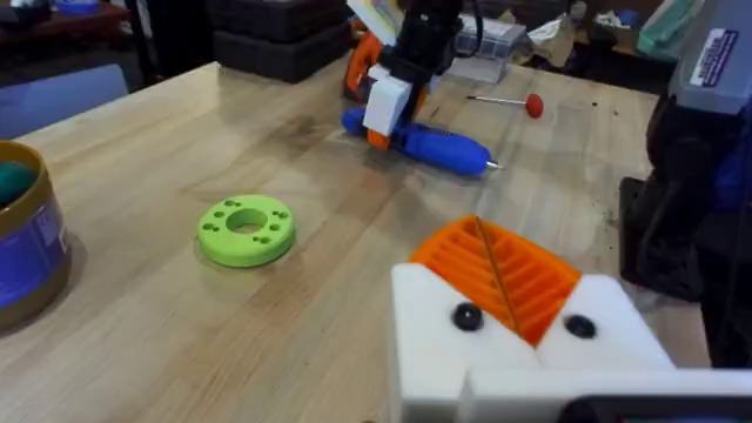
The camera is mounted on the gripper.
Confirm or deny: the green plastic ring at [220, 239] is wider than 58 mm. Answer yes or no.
yes
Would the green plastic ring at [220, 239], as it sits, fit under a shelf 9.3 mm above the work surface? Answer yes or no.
no
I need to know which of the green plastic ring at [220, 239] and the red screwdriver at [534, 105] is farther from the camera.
The red screwdriver is more distant.
